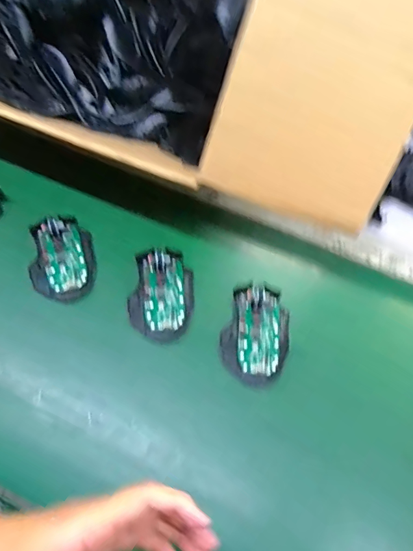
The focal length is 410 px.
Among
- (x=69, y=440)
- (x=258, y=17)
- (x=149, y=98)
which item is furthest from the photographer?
(x=149, y=98)

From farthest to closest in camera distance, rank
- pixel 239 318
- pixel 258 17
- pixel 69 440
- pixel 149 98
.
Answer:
pixel 149 98, pixel 239 318, pixel 69 440, pixel 258 17

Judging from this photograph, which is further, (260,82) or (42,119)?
(42,119)

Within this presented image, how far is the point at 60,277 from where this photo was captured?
474 mm

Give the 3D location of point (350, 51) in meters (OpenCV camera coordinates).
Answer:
(0.130, -0.201, 0.368)

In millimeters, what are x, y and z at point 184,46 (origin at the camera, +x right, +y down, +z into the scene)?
(-26, -268, 480)

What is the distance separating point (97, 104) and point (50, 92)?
0.184ft

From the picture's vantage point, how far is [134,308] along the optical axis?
0.465m

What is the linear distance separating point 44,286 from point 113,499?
10.74 inches

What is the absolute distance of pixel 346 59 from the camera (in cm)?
37.1

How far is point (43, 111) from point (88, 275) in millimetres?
212

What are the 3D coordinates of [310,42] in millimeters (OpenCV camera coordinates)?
(93, -209, 367)

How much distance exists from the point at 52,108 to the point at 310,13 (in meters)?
0.317

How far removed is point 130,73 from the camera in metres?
0.513

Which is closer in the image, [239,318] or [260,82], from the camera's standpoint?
[260,82]

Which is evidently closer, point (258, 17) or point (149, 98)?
point (258, 17)

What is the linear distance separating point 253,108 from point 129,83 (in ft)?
0.673

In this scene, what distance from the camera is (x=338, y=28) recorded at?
1.182ft

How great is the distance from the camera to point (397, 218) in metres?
0.562

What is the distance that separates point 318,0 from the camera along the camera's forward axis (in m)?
0.350

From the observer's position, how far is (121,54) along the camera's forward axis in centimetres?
50.6

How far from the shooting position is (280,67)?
378 millimetres

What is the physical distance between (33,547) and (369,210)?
387 millimetres
